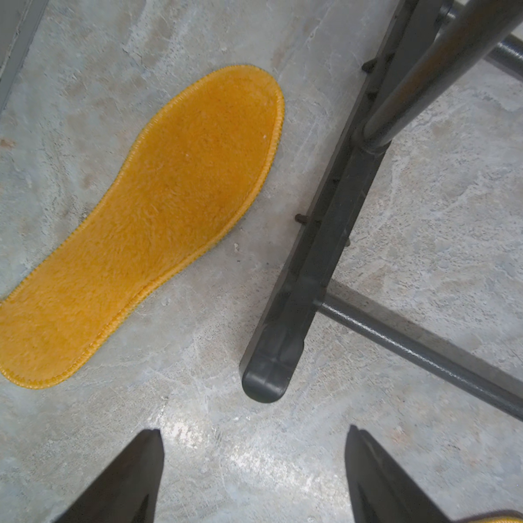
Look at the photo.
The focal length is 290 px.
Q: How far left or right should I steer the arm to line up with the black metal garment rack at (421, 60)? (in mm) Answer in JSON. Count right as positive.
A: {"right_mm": 65}
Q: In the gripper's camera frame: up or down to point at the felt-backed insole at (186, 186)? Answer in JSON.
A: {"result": "up"}
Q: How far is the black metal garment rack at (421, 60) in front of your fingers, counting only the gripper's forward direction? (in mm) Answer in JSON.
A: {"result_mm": 75}
